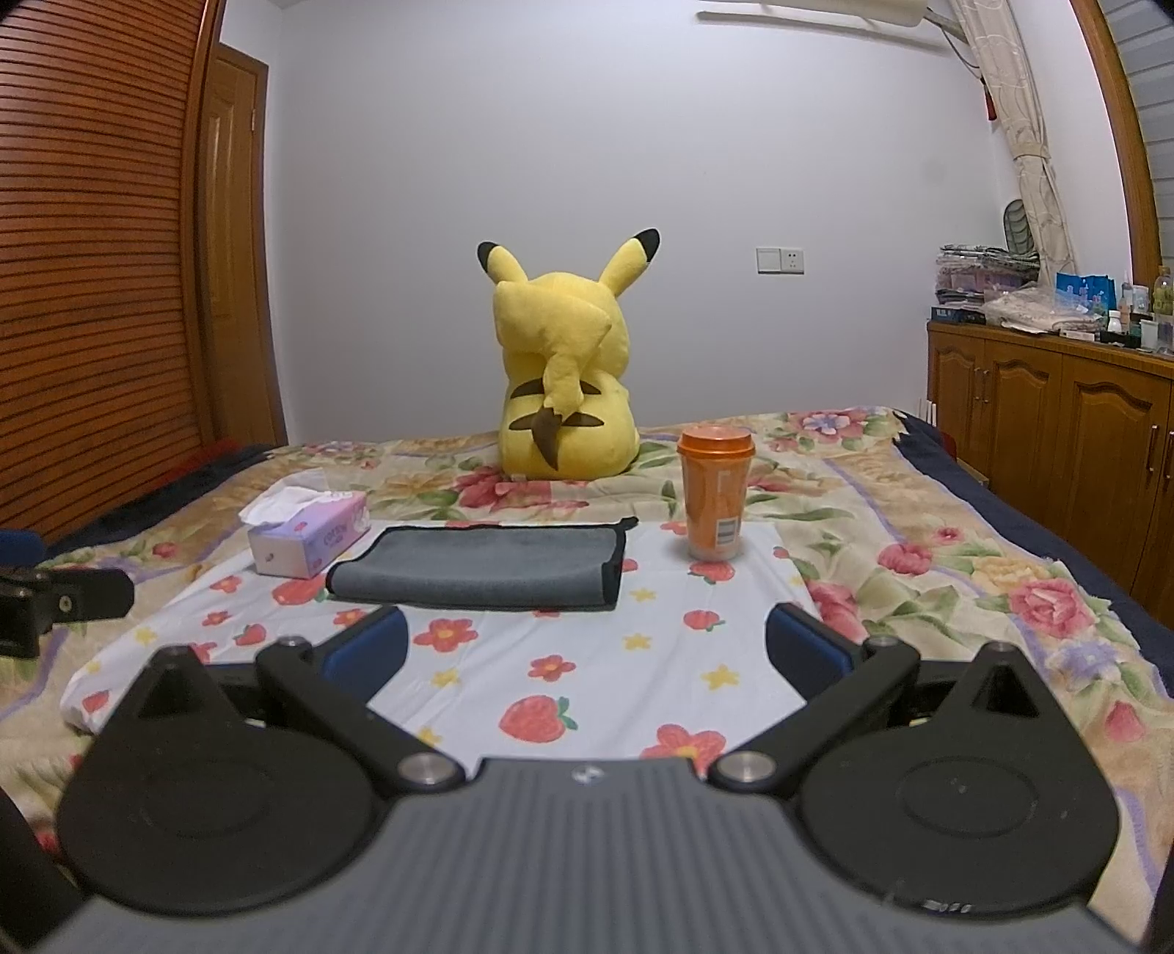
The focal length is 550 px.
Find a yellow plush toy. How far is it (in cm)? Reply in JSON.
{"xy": [569, 425], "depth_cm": 86.9}
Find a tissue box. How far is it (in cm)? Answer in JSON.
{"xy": [299, 548], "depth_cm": 54.2}
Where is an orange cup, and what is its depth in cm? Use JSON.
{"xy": [715, 455], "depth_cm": 52.5}
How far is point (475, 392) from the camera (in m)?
1.927
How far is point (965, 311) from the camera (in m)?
1.429
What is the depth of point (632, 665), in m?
0.403
